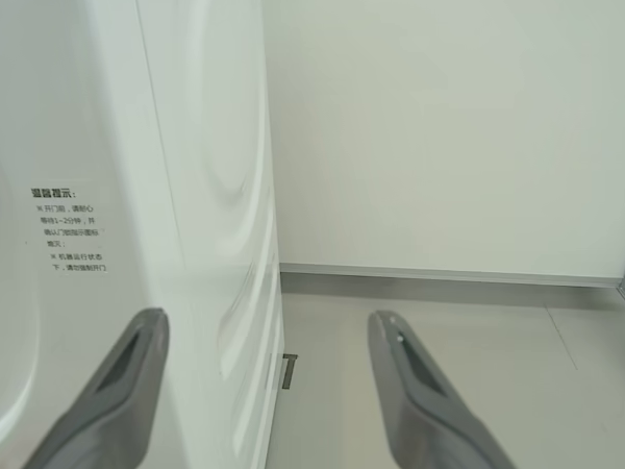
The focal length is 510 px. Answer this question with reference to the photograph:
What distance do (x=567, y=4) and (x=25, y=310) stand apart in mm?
712

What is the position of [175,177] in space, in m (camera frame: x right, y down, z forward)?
(-0.076, -0.032, 0.279)

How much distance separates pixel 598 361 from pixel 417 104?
0.466 m

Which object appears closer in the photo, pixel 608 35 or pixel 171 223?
pixel 171 223

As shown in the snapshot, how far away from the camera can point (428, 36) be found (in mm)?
708

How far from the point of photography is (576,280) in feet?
2.879

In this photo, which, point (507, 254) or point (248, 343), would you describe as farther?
point (507, 254)

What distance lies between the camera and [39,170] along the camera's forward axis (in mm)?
216

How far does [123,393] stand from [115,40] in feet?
0.579

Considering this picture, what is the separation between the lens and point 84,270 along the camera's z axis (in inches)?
9.40

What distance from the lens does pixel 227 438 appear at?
0.401 metres

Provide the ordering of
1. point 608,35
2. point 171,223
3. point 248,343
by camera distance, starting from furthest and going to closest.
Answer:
point 608,35 > point 248,343 > point 171,223

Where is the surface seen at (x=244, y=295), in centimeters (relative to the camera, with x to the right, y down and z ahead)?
(-6.2, 5.6, 46.1)

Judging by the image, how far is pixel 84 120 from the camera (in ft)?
0.677

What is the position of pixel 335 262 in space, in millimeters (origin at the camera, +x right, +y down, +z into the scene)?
(39, 48, 877)

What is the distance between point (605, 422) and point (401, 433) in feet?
2.417

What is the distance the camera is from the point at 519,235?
2.763 feet

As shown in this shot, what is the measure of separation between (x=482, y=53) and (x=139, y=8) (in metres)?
0.587

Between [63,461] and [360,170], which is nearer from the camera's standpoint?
[63,461]

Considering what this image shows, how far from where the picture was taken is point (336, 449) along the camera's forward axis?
2.074 ft

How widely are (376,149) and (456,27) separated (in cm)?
18.6

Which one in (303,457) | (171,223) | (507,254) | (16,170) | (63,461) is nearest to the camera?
(63,461)

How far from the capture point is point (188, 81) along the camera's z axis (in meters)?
0.299
